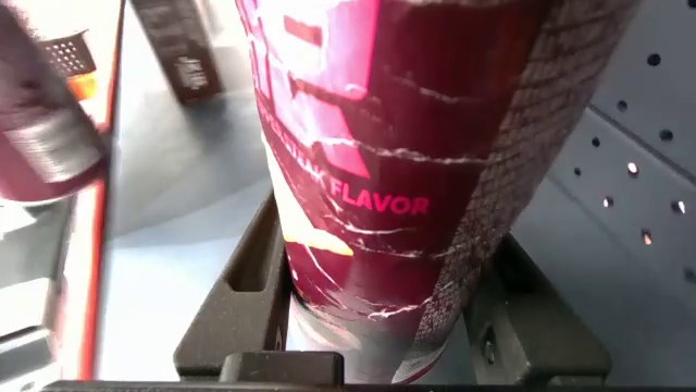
Depth reading at point (29,223)?
A) 385 mm B) 567 mm
A) 385 mm

Depth reading at point (569,249)?
A) 218 mm B) 344 mm
A) 218 mm

Depth reading at point (132,286)?
A) 116 mm B) 226 mm
B) 226 mm

Depth reading at point (181,246)?
A) 245 mm B) 121 mm C) 495 mm
A) 245 mm

Depth reading at point (484,338)?
A) 22 mm B) 86 mm C) 11 mm D) 43 mm
B) 86 mm

Depth reading at point (295,201)?
A) 60 mm B) 113 mm
A) 60 mm

